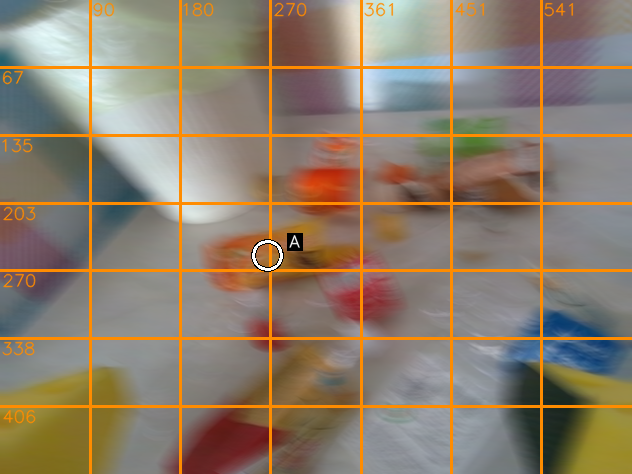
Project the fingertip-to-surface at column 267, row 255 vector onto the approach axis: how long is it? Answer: 28.9 cm
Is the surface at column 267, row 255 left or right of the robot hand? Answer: Left
